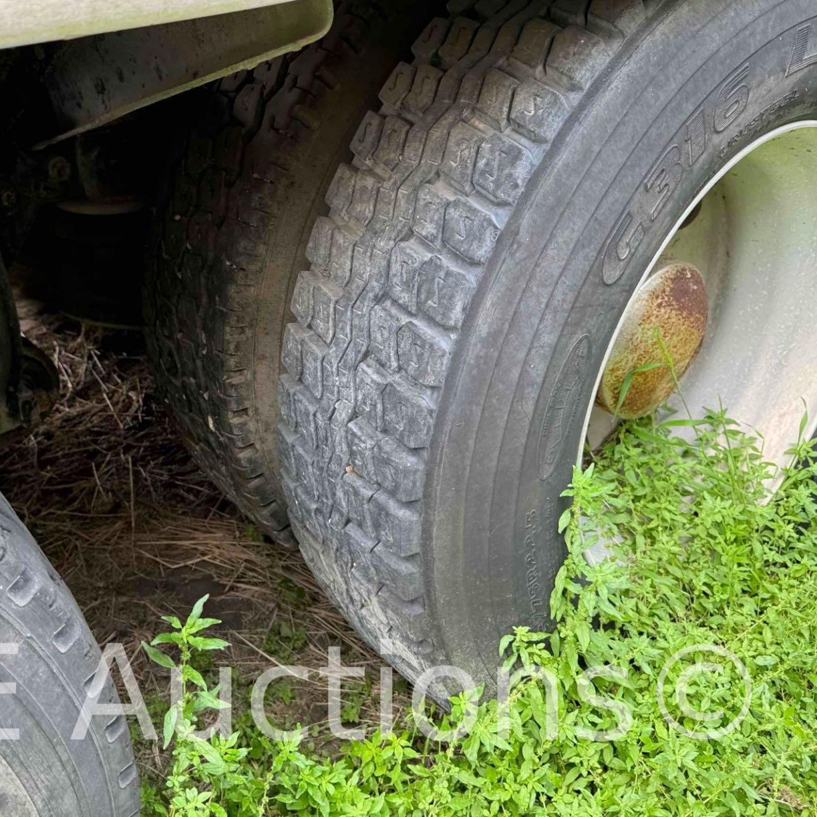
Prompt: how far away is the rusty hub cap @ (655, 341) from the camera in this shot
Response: about 1.67 m

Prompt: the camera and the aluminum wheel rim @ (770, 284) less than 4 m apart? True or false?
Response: true

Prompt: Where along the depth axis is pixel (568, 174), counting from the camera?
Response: about 1.28 m

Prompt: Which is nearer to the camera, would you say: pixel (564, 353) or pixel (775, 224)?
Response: pixel (564, 353)

